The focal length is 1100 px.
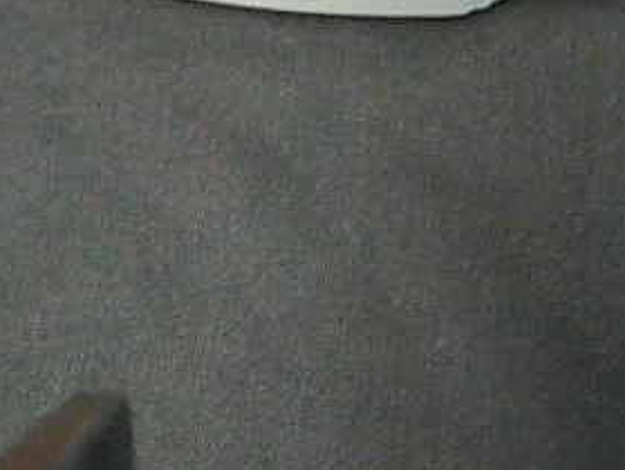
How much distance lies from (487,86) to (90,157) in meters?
0.151

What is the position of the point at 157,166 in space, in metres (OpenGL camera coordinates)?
(-0.057, 0.026, -0.416)

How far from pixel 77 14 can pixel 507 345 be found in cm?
20.8

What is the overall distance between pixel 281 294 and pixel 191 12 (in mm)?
118

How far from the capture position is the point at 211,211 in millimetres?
410

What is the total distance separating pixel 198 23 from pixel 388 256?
0.389 ft

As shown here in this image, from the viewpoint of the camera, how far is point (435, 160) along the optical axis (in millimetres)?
408

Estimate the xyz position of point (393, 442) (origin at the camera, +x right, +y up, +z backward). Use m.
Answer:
(0.028, -0.071, -0.385)

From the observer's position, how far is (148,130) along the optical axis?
1.376 feet

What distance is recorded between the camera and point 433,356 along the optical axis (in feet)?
1.282

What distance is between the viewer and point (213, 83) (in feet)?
1.385

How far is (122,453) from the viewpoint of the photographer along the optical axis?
0.116 meters

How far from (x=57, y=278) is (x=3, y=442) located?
0.059m

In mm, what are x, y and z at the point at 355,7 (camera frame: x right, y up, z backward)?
(16, 84, -407)

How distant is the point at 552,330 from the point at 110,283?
159 millimetres

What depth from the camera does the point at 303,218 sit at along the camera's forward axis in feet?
1.334

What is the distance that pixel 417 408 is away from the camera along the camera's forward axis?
38.7 cm

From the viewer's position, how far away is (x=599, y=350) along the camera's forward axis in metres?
0.387
